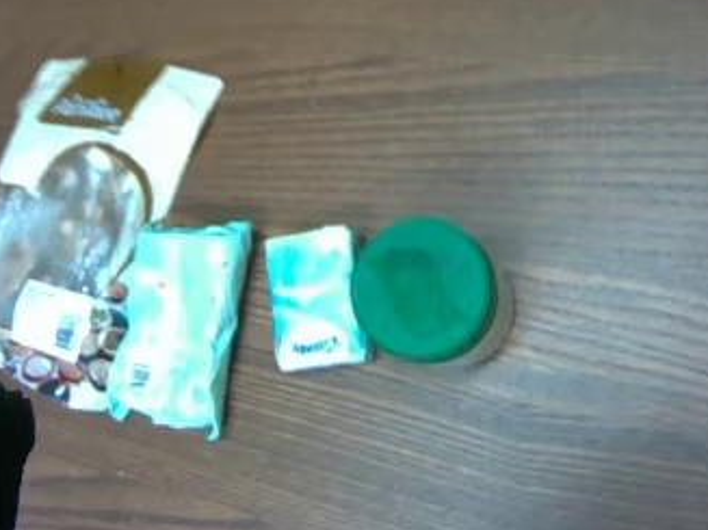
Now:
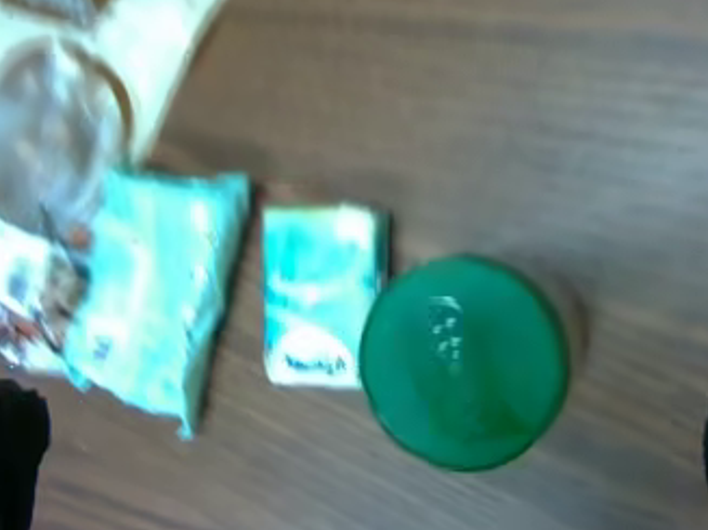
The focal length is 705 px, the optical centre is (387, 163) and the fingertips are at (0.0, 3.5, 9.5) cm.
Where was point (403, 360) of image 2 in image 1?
[380, 290]
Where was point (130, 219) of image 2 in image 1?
[159, 265]
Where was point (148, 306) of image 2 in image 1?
[176, 335]
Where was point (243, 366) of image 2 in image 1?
[257, 374]
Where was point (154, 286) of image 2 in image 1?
[181, 317]
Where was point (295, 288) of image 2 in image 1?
[295, 291]
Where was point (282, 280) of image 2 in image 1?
[284, 287]
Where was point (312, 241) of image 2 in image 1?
[305, 254]
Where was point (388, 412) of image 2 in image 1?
[373, 327]
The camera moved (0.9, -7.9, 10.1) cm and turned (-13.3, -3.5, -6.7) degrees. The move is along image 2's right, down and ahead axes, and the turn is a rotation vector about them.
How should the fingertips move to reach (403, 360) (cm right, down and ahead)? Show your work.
Match in image 1: (380, 290)
Lens distortion: small
Without the rotation = (380, 290) rotated by (13.3, 3.5, 6.7) degrees = (418, 126)
Shift in y = 126 - 360 = -234 px
Pixels from centre = 126 - 163 = -37 px
Depth = (focal length * move down - pixels from centre * move ahead) / shift = (705 * (-7.9) - (-37) * 10.1) / (-234) = (-5569.5 - (-373.7)) / (-234) = -5195.8 / (-234) = 22.2 cm
Right of the camera = (x - centre x) * depth / focal length = (403 - 387) * 22.2 / 705 = 0.5 cm
Down from the camera = (y - centre y) * depth / focal length = (360 - 163) * 22.2 / 705 = 6.2 cm
Offset = (right, down, depth) - fingertips = (0.5, 6.2, 22.2) - (0.0, 3.5, 9.5) = (0.5, 2.7, 12.7) cm
Would closing now pinch that exact spot? no
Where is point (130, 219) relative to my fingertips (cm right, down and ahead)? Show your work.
Match in image 1: (159, 265)
Lens distortion: small
Without the rotation = (159, 265) rotated by (13.3, 3.5, 6.7) degrees = (206, 76)
Shift in y = 76 - 219 = -143 px
Pixels from centre = 76 - 163 = -87 px
Depth = (focal length * move down - pixels from centre * move ahead) / shift = (705 * (-7.9) - (-87) * 10.1) / (-143) = (-5569.5 - (-878.7)) / (-143) = -4690.8 / (-143) = 32.8 cm
Right of the camera = (x - centre x) * depth / focal length = (130 - 387) * 32.8 / 705 = -12.0 cm
Down from the camera = (y - centre y) * depth / focal length = (219 - 163) * 32.8 / 705 = 2.6 cm
Offset = (right, down, depth) - fingertips = (-12.0, 2.6, 32.8) - (0.0, 3.5, 9.5) = (-12.0, -0.9, 23.3) cm
Would closing now pinch that exact spot? no
